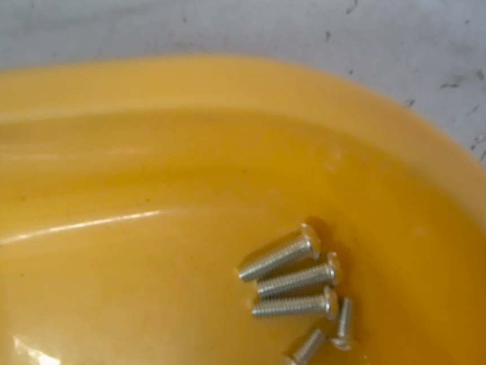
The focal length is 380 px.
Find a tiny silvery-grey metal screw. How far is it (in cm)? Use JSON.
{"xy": [301, 245], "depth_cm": 10.6}
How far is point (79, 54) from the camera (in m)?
0.10
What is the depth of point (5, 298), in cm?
10.4
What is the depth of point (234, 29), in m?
0.11
